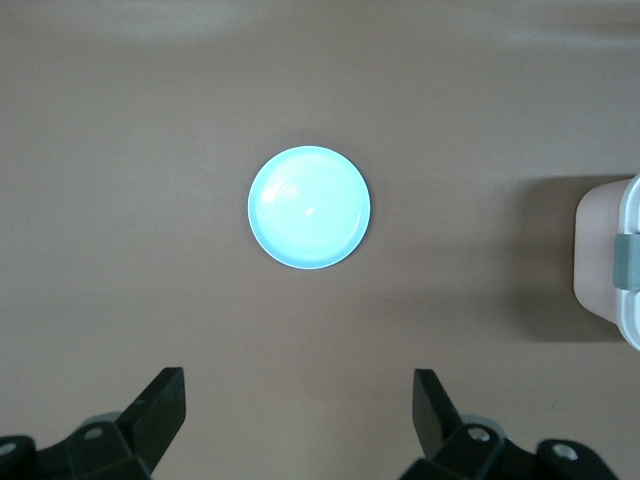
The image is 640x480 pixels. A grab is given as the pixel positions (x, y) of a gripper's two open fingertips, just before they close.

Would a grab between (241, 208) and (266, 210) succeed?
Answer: Yes

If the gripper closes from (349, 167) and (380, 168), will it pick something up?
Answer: No

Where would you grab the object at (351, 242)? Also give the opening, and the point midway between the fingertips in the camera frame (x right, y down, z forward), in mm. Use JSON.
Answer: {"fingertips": [[347, 209], [377, 210]], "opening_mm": 47, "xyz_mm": [60, -52, 597]}

